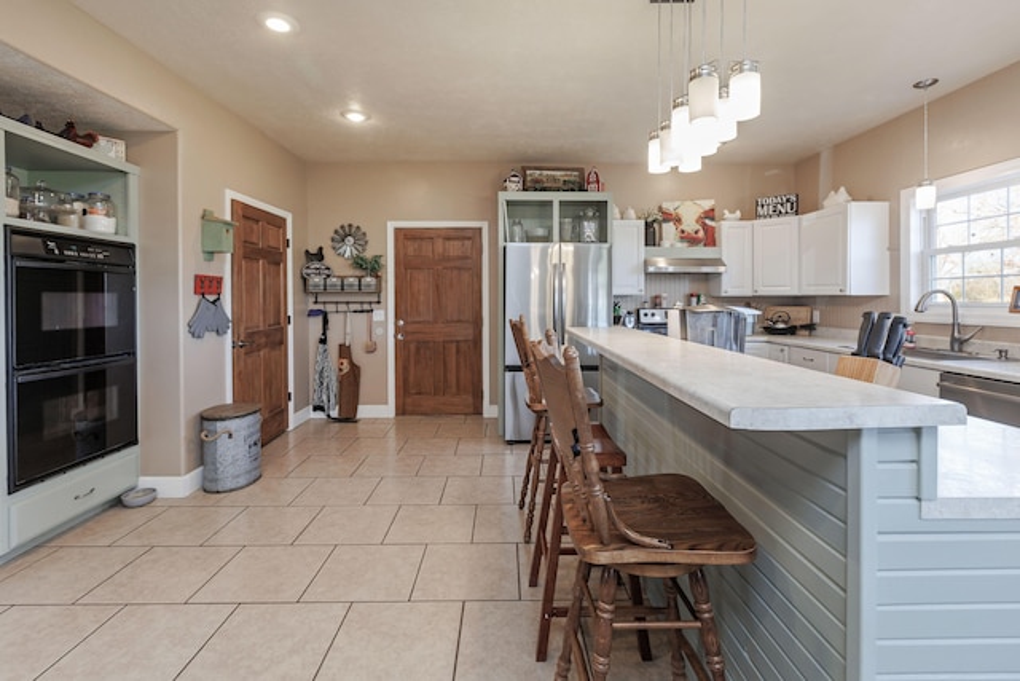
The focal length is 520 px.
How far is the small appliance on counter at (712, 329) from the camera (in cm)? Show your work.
Endpoints: (684, 329), (746, 329)
Actual size ≈ 36.3 cm
Size in the image = 746 − 684 = 62 px
Distance from the camera = focal length × actual size / size in the image = 520 × 36.3 / 62 = 304.5 cm
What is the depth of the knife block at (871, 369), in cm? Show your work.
Endpoints: (836, 363), (899, 376)
Actual size ≈ 24.9 cm
Size in the image = √((899 − 836)² + (376 − 363)²) = 64 px
Distance from the camera = focal length × actual size / size in the image = 520 × 24.9 / 64 = 202.3 cm
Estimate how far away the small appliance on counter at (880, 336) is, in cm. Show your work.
Endpoints: (858, 330), (905, 342)
Actual size ≈ 25.6 cm
Size in the image = √((905 − 858)² + (342 − 330)²) = 49 px
Distance from the camera = focal length × actual size / size in the image = 520 × 25.6 / 49 = 271.7 cm
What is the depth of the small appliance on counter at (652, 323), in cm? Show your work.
Endpoints: (637, 321), (667, 321)
Actual size ≈ 30.6 cm
Size in the image = 667 − 637 = 30 px
Distance from the camera = focal length × actual size / size in the image = 520 × 30.6 / 30 = 530.4 cm
